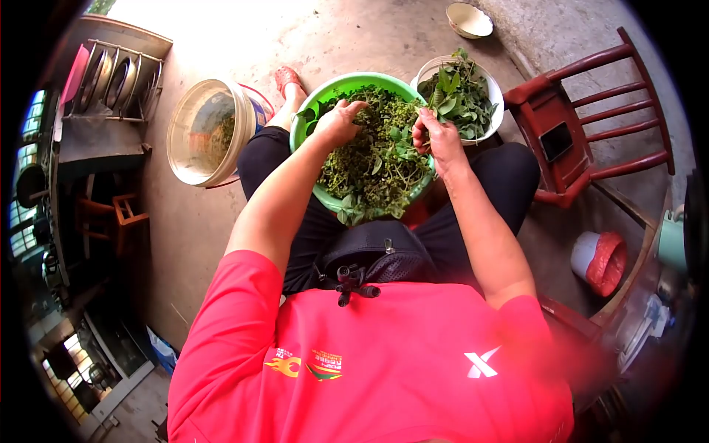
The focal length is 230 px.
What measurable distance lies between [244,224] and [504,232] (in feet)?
1.18

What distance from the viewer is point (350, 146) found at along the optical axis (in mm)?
492

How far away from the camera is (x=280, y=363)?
15.9 centimetres

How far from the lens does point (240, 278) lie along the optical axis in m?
0.20

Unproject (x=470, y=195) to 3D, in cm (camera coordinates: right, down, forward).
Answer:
(17.6, -4.7, 31.8)

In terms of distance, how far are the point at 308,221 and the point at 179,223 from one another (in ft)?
2.96

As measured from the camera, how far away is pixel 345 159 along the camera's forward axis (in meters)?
0.49

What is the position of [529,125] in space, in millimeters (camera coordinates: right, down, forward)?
(474, -274, 442)

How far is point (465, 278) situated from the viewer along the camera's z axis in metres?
0.36

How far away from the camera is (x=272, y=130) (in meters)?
0.46

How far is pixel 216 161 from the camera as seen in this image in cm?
69.6

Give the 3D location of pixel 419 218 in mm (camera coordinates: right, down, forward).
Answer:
(183, -22, 644)

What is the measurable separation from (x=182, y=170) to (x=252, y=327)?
621 millimetres

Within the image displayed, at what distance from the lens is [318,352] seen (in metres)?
0.17

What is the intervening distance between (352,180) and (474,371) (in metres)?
0.45

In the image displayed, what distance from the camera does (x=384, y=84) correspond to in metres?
0.45
